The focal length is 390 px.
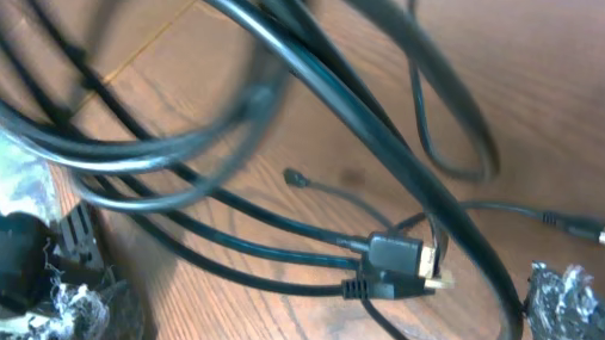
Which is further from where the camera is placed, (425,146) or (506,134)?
(425,146)

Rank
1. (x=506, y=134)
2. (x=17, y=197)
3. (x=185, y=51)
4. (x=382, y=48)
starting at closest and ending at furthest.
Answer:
(x=506, y=134), (x=382, y=48), (x=185, y=51), (x=17, y=197)

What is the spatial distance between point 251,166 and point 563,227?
341 mm

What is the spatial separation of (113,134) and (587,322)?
78.4 centimetres

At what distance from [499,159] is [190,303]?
343 mm

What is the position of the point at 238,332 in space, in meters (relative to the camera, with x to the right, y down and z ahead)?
(-0.061, 0.155, 0.369)

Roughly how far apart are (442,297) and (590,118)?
0.645 ft

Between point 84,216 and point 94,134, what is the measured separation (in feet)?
0.82

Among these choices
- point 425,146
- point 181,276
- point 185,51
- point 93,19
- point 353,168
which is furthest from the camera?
point 93,19

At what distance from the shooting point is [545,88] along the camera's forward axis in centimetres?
34.8

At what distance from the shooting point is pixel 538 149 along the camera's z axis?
1.049ft

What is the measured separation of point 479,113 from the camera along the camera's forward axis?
36.9 cm

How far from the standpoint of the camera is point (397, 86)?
44.5 cm

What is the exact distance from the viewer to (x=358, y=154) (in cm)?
41.7

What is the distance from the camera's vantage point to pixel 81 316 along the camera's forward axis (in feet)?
0.25

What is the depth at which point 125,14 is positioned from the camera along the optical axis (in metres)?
0.87

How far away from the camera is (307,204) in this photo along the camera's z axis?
0.41m

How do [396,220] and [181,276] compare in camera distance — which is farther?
[181,276]

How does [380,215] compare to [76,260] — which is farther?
[76,260]

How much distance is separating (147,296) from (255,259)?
0.15m

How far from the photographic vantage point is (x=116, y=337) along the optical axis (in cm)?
8.6

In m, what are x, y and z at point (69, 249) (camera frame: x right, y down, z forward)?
(-0.321, 0.111, 0.548)

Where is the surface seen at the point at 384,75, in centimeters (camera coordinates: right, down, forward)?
(10.0, -11.4, 46.6)
